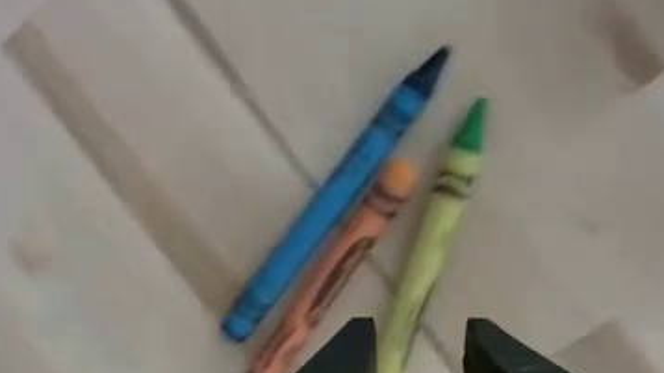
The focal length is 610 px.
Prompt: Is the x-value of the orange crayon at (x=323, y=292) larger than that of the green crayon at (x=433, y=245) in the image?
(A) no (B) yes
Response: (A) no

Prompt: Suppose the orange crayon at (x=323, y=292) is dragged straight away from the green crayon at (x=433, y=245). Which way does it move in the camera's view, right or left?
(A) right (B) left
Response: (B) left

